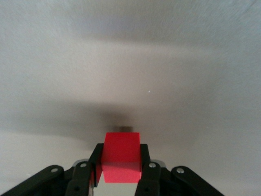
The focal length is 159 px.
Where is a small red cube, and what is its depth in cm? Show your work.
Position in the image: (121, 156)
Edges: (120, 132), (120, 182)
Span in the image = 182 - 132 = 50 px
Actual span ≈ 4.4 cm
Depth = focal length × actual span / span in the image = 159 × 4.4 / 50 = 14.0 cm
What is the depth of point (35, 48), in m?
0.123
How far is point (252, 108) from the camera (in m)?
0.147
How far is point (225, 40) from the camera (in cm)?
11.8
